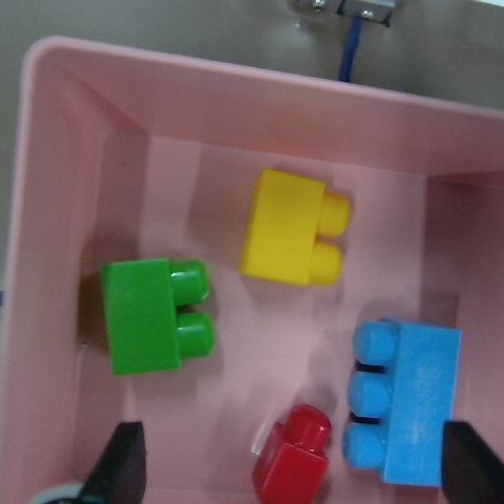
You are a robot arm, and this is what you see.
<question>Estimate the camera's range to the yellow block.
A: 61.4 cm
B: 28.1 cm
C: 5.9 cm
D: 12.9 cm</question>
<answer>B</answer>
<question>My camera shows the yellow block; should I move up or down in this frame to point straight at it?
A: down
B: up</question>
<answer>B</answer>
